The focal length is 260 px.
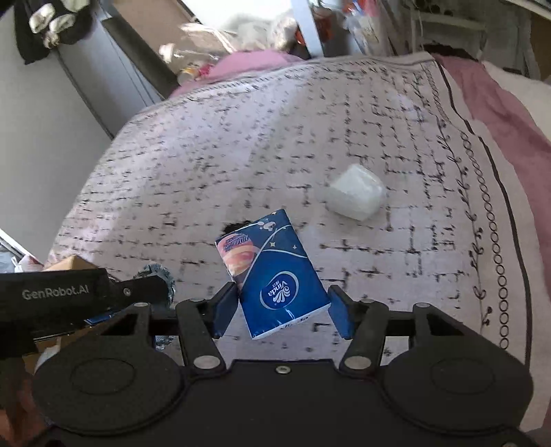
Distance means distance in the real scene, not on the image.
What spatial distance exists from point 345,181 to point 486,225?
5.89 inches

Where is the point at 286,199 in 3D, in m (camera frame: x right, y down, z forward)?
(0.003, -0.028, 0.258)

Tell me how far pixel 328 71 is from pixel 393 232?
342 millimetres

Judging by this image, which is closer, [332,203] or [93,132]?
[332,203]

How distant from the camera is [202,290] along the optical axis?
0.749 feet

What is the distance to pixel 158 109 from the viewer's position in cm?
53.7

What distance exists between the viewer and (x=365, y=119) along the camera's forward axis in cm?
30.0

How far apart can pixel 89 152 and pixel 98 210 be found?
128.9 cm

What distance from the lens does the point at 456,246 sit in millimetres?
187

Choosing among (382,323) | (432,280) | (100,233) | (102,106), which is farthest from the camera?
(102,106)

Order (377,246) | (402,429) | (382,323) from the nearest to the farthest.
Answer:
(402,429) → (382,323) → (377,246)

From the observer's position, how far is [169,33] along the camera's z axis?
0.656m

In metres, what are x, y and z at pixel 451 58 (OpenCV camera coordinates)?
(0.349, -0.348, 0.357)

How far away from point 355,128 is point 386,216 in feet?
0.437

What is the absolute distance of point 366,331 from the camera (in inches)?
2.80

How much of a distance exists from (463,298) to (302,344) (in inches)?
5.32

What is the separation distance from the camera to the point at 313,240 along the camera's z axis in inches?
8.84

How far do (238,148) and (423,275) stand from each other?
27.7 cm

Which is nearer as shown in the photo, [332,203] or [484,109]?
[332,203]

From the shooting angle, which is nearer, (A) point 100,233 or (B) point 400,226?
(B) point 400,226

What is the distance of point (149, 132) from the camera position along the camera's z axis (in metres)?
0.470

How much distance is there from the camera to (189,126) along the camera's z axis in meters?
0.430

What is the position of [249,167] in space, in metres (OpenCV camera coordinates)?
(-0.041, -0.072, 0.303)
